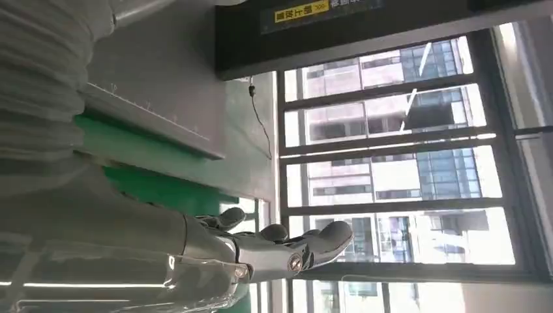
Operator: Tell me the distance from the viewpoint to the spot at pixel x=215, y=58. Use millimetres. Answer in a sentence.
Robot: The range from the camera to the spot at pixel x=215, y=58 is 430mm.
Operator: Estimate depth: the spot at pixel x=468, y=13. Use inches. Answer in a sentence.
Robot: The range from the camera to the spot at pixel x=468, y=13 is 14.0in.
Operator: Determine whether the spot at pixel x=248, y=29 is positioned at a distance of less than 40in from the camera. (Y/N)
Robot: Y
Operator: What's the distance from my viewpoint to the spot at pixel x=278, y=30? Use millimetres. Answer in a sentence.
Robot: The spot at pixel x=278, y=30 is at a depth of 412mm.
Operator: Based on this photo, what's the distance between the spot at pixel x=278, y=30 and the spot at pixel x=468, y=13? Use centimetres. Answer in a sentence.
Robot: Between the spot at pixel x=278, y=30 and the spot at pixel x=468, y=13, the distance is 24.9cm.
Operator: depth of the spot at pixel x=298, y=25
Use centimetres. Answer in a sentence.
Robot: The spot at pixel x=298, y=25 is at a depth of 40.6cm.
